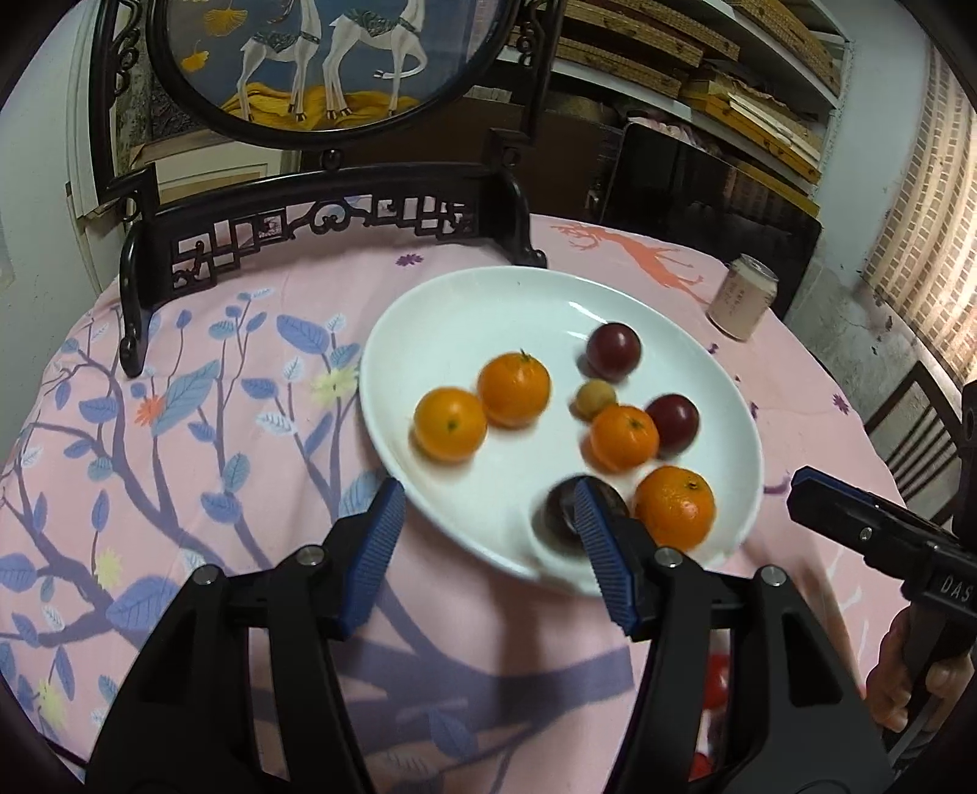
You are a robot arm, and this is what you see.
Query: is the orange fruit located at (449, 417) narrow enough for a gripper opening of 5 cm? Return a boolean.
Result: true
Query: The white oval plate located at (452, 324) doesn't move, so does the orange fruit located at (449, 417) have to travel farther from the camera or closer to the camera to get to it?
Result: farther
